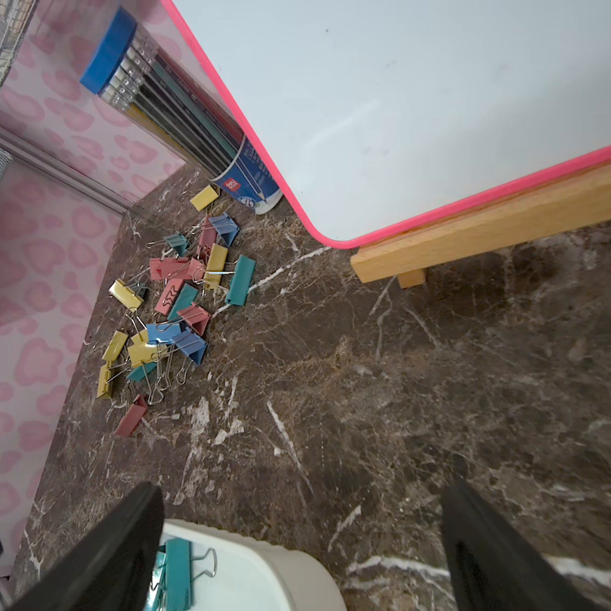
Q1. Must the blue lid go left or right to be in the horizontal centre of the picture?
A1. right

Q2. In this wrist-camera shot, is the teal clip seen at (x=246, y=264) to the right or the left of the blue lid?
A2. right

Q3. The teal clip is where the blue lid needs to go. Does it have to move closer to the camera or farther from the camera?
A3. farther

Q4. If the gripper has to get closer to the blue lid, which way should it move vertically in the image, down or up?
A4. up

